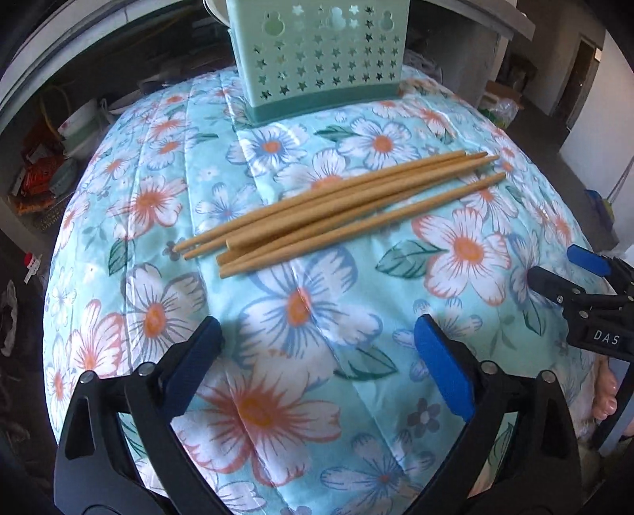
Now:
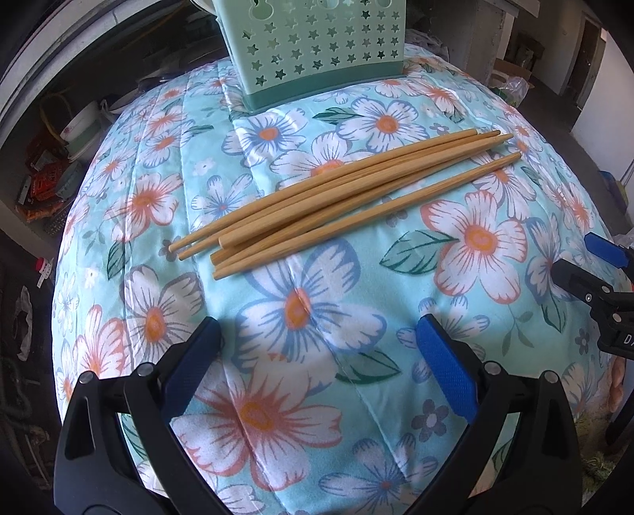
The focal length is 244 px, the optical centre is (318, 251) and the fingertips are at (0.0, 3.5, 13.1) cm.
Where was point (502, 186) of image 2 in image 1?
[487, 204]
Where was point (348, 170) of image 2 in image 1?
[347, 185]
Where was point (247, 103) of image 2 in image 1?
[250, 116]
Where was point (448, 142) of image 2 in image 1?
[438, 162]
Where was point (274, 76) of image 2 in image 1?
[278, 91]
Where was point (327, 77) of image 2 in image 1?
[328, 95]
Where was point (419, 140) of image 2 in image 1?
[411, 160]
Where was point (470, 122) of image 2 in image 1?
[459, 144]
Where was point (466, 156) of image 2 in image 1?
[454, 175]
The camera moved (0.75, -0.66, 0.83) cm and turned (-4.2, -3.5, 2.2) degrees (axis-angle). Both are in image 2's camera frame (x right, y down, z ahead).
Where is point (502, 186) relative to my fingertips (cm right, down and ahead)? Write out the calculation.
In image 1: (487, 204)
Lens distortion: too large to triangulate
Estimated depth ≈ 12.8 cm
Right of the camera ≈ 12.7 cm
Down from the camera ≈ -4.5 cm
From the fingertips = (right, down, depth) - fingertips = (12.7, -4.5, 12.8) - (0.0, 3.5, 13.1) = (12.7, -8.0, -0.3) cm
Between the fingers? no
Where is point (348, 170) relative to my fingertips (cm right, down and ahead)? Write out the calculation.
In image 1: (347, 185)
Lens distortion: too large to triangulate
Estimated depth ≈ 13.6 cm
Right of the camera ≈ 1.8 cm
Down from the camera ≈ -4.7 cm
From the fingertips = (right, down, depth) - fingertips = (1.8, -4.7, 13.6) - (0.0, 3.5, 13.1) = (1.8, -8.2, 0.5) cm
Between the fingers? no
